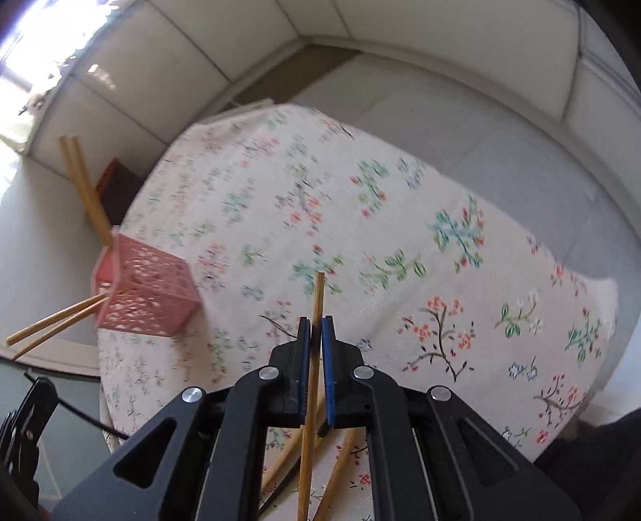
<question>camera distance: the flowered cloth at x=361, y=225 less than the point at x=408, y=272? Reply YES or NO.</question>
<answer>NO.</answer>
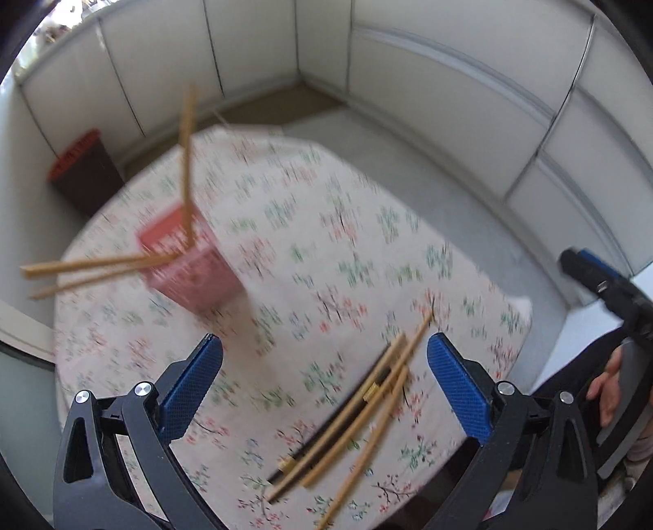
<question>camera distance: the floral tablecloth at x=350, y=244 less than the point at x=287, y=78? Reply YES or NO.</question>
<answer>YES.</answer>
